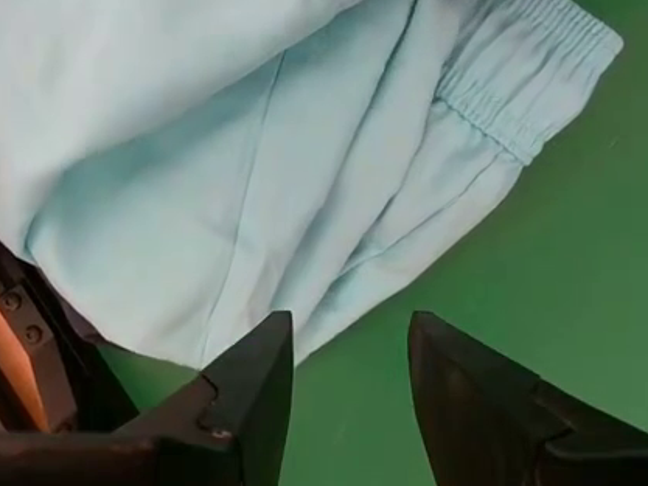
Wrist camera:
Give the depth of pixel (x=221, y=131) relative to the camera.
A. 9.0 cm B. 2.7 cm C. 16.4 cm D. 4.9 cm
C
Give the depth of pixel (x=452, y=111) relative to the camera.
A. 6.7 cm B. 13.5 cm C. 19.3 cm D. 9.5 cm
C
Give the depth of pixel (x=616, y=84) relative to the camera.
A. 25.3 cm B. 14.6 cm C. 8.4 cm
A
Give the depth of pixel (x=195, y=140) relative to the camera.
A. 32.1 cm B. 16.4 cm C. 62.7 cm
B
